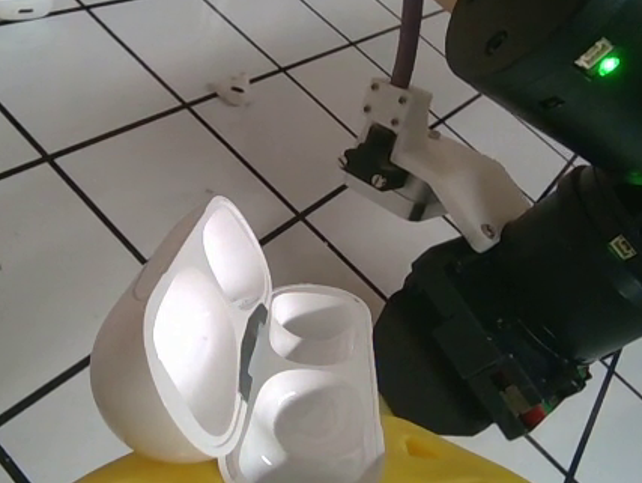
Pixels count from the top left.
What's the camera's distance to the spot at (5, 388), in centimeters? 21.6
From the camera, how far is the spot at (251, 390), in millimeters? 82
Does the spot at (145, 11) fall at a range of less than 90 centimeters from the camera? yes
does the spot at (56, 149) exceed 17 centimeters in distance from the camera yes
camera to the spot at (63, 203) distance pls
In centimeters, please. 27.8
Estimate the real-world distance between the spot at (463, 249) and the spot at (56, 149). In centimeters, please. 20.9
